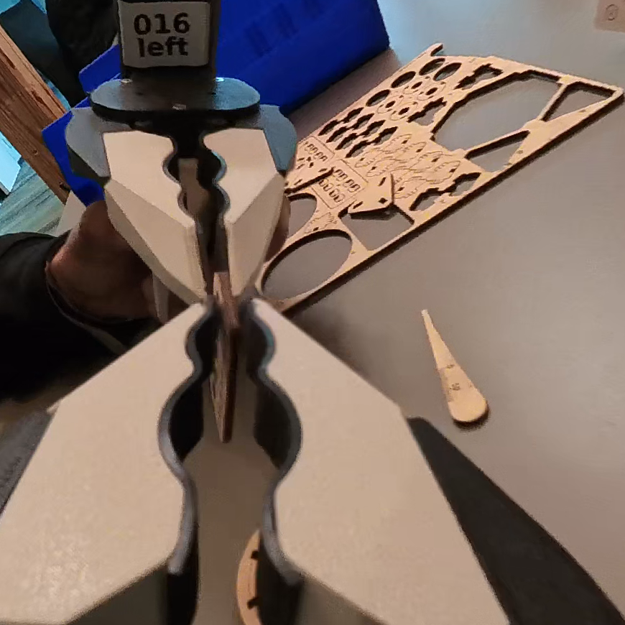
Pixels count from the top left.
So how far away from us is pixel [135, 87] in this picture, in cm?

25.3

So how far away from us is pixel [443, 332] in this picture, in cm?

23.1

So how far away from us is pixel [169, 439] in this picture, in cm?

8.9

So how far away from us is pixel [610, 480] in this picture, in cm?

16.3

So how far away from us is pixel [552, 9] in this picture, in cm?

39.1

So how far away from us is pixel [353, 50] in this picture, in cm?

47.9

